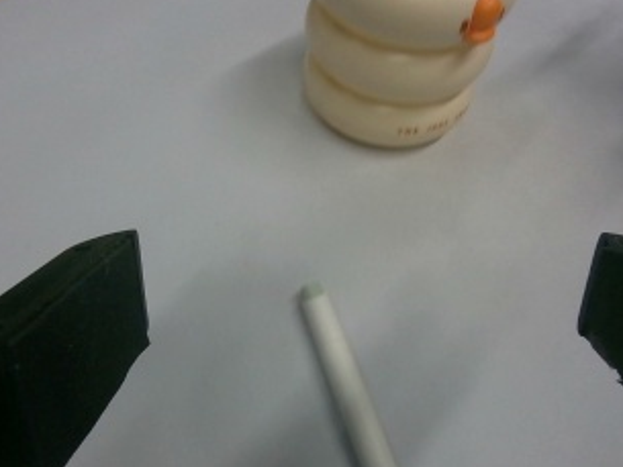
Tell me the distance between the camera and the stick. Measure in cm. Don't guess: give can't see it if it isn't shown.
The stick sits about 18.8 centimetres away.
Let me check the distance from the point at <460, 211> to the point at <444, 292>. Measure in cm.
approx 5.2 centimetres
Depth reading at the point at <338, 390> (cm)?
Approximately 18.5 centimetres.
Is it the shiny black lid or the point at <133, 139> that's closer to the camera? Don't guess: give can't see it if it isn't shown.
can't see it
